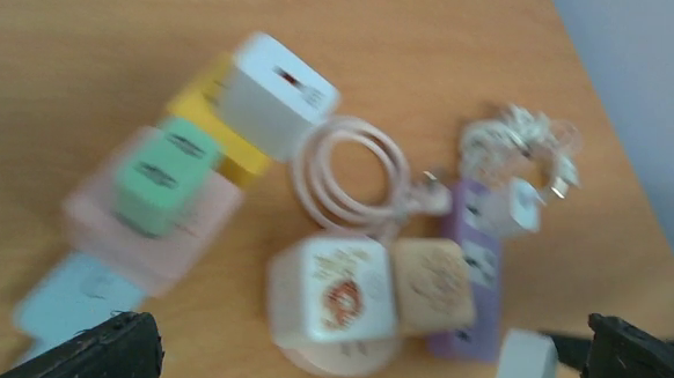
Does a band rising from the image's bottom edge touch the white adapter located at (x=275, y=98) before it touches the yellow block located at (x=244, y=164)?
=> No
If this scene were split into depth-ordered layers for compositing, would the layer for the purple power strip located at (x=470, y=343) sit below the layer for the white adapter located at (x=275, y=98)?
=> Yes
If a gripper meant to grasp the leftmost of the yellow block located at (x=244, y=164) or the purple power strip located at (x=470, y=343) in the image slipped onto the other one, which did it end up grasping?
=> The purple power strip
After rotating the frame by 180°, which direction from the purple power strip located at (x=470, y=343), right or left, would you look to find the white adapter located at (x=275, y=98)?
=> Right
Suppose the wrist-camera picture is spun 180 degrees. Of the yellow block located at (x=244, y=164) or the white adapter located at (x=275, y=98), which ends up closer to the image's top?
=> The yellow block
